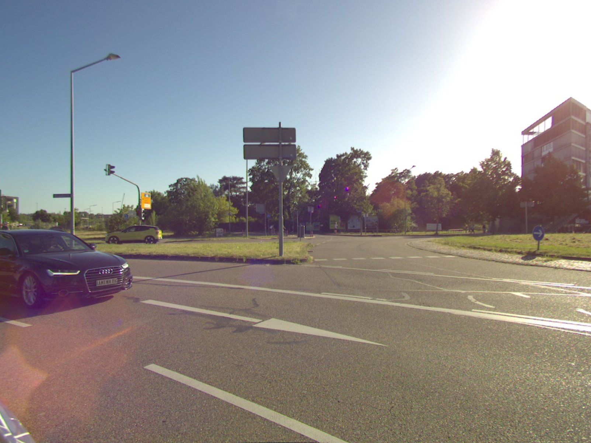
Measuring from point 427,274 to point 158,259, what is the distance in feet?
34.3

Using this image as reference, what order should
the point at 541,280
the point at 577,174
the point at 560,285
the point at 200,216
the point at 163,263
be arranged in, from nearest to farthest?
1. the point at 560,285
2. the point at 541,280
3. the point at 163,263
4. the point at 200,216
5. the point at 577,174

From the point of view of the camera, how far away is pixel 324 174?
2847 inches

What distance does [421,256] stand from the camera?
49.1ft

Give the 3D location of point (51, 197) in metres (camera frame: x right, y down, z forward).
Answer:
(-13.24, -1.26, 19.58)

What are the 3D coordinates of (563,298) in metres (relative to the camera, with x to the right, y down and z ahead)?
(4.81, 1.34, 6.78)

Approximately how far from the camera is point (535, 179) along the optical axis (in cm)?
5849

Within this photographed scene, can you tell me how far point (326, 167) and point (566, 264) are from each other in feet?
207

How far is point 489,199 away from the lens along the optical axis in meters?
56.6

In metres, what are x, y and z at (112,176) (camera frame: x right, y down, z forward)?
(-14.74, -3.55, 29.27)

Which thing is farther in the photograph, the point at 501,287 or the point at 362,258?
the point at 362,258

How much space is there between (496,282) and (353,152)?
6313 centimetres

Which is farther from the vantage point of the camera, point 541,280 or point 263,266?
point 263,266

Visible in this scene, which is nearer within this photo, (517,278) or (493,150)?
(517,278)

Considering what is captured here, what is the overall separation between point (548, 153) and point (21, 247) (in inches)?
2732

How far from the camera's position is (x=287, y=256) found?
14.0 metres

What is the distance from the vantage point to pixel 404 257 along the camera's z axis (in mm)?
14475

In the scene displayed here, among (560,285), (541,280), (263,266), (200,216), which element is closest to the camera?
(560,285)

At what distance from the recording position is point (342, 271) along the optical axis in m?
10.7

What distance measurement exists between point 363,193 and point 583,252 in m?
59.7

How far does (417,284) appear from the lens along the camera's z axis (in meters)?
8.37

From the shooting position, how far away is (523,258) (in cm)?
1297

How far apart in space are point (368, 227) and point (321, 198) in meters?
11.9
